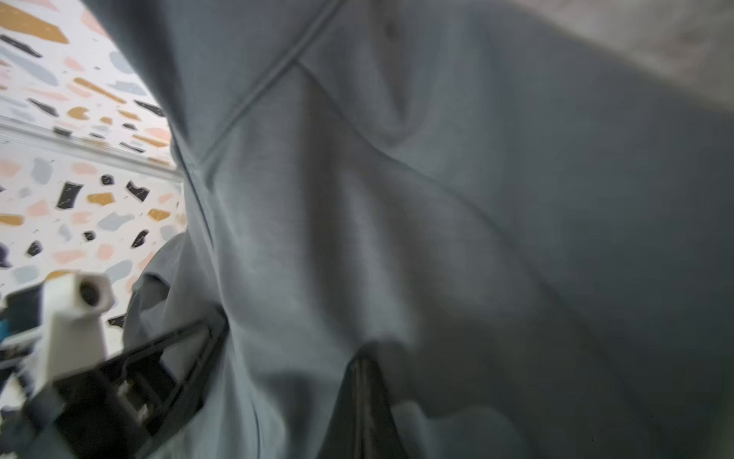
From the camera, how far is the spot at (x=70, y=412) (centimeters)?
14.5cm
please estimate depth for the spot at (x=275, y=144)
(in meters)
0.076m
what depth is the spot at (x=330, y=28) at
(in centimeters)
6.9cm
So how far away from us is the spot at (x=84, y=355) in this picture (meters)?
0.184m
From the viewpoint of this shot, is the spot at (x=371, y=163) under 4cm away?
no
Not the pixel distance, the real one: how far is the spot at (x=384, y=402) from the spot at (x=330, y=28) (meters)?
0.097m
